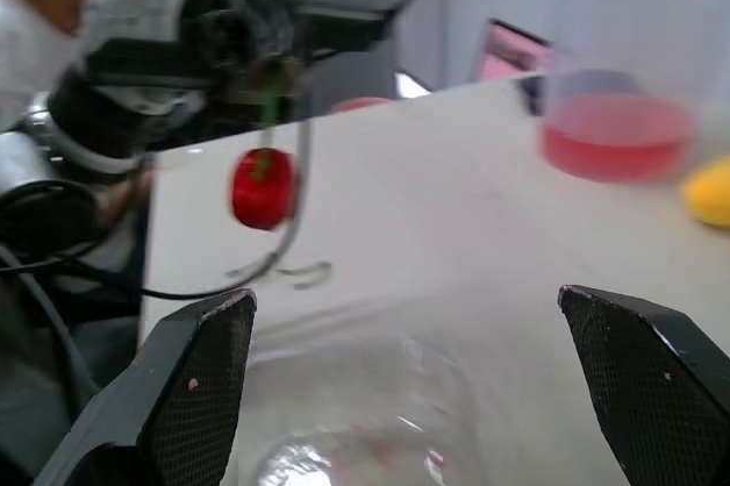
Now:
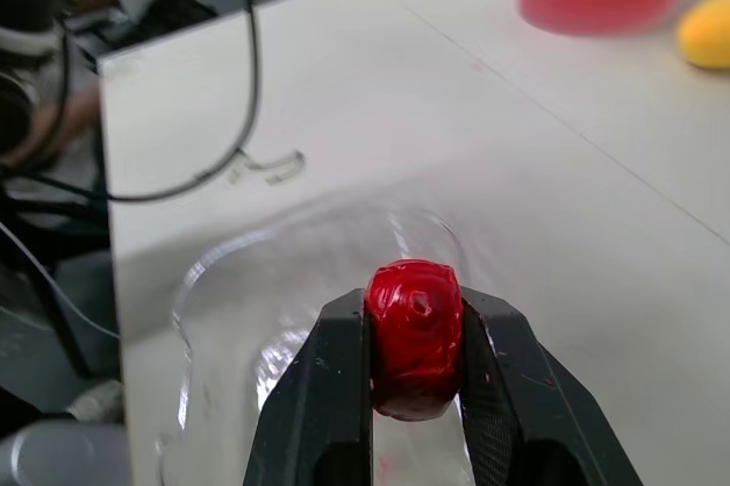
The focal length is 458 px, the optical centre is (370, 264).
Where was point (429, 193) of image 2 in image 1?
[443, 318]
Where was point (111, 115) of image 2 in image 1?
[159, 205]
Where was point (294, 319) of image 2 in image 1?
[303, 430]
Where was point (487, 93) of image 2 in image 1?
[505, 225]
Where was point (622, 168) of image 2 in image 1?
hidden
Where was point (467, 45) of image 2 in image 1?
[490, 178]
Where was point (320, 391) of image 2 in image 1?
on the gripper
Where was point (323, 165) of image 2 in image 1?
[347, 278]
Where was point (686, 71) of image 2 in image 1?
[691, 225]
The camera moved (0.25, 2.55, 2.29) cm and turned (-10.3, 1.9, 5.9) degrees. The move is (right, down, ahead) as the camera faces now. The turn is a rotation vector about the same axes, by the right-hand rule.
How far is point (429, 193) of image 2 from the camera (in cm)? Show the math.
Match in image 1: (443, 318)
Lens distortion: small
Without the rotation = (443, 318) rotated by (10.3, -1.9, -5.9) degrees = (428, 229)
Parallax in y = 229 − 193 = 36 px
Pixels from centre = 229 − 264 = -35 px
Depth = (focal length × move down − pixels from centre × move ahead) ÷ parallax = (458 × 2.55 − (-35) × 2.29) ÷ 36 = (1167.9 − (-80.15)) ÷ 36 = 1248.05 ÷ 36 = 34.7 cm
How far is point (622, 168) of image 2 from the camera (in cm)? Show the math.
Match in image 1: hidden, so can't triangulate
Depth by eye ≈ 33.4 cm
